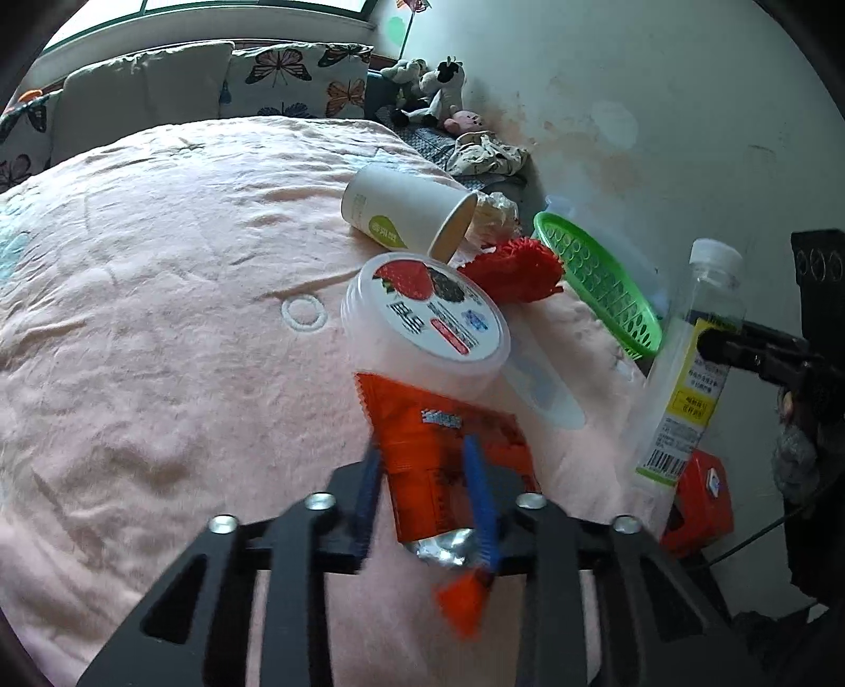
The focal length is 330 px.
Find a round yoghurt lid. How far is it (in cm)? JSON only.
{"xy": [426, 302], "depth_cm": 16.4}
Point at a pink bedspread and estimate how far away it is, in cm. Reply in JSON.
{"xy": [162, 399], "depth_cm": 11.3}
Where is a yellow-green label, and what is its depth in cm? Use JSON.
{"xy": [383, 230], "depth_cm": 21.1}
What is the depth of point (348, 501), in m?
0.081
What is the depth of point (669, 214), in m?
0.727
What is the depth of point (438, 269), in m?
0.190
